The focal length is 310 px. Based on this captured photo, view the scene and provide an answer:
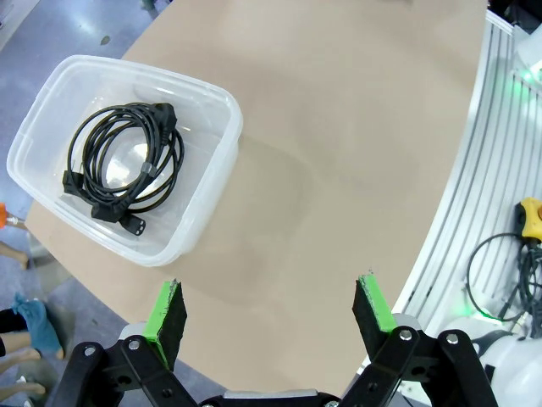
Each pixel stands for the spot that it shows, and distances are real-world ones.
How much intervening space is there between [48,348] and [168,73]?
159.4 cm

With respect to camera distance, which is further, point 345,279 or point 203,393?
point 203,393

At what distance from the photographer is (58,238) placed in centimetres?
42.3

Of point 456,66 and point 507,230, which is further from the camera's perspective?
point 507,230

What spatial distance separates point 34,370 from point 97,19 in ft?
7.865

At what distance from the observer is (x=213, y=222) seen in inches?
16.17

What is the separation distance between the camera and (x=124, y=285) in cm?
40.1

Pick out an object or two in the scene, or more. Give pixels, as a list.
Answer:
- clear plastic box (229, 136)
- boxed cable (169, 157)

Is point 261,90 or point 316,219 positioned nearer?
point 316,219

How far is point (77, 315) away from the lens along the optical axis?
1.275m

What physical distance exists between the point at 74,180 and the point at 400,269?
484 mm

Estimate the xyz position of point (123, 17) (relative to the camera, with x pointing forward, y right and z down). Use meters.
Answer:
(1.666, -1.020, -1.330)

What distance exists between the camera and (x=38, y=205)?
1.440 feet

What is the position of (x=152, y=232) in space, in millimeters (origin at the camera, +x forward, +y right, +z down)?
(404, -163, 33)

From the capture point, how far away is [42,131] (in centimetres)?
37.9

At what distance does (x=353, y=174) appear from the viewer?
0.411 m

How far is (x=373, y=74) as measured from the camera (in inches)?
17.37

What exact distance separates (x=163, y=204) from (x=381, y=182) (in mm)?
306
